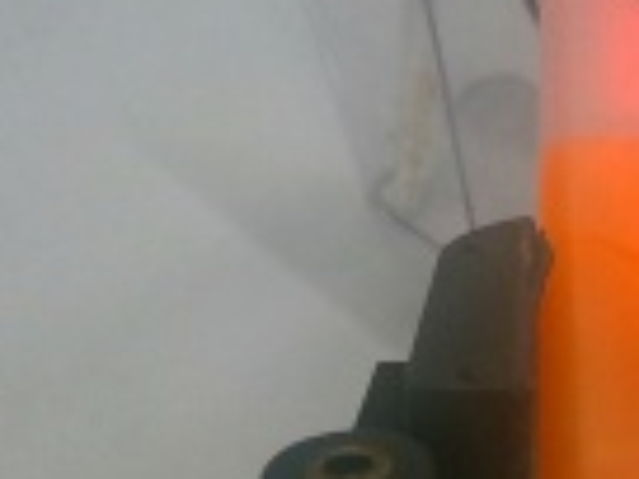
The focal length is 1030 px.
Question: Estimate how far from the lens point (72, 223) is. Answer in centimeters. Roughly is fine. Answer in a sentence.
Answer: Point (72, 223) sits 28 cm from the camera.

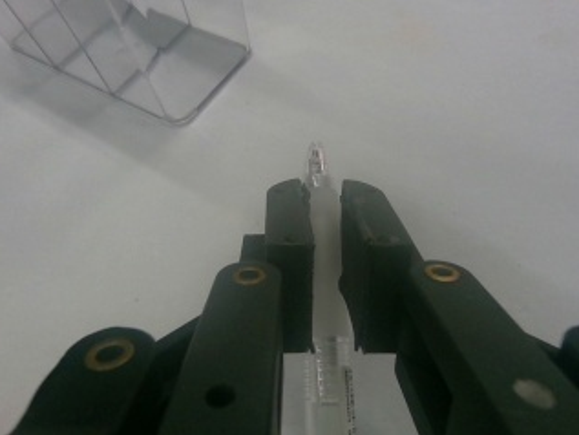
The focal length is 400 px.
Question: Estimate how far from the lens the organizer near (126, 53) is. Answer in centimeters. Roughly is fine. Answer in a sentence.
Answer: The organizer near (126, 53) sits 15 cm from the camera.

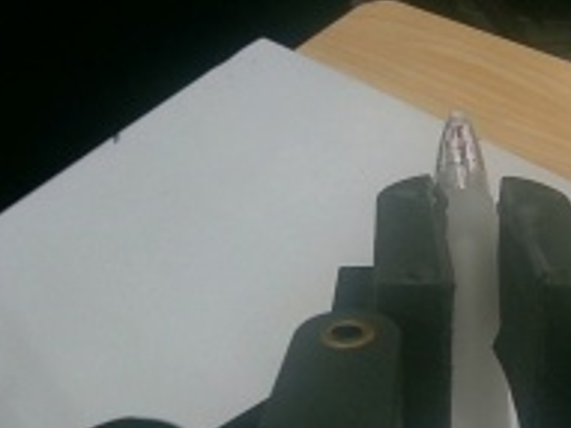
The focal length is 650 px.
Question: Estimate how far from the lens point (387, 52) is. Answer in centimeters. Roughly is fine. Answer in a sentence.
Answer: Point (387, 52) sits 46 cm from the camera.

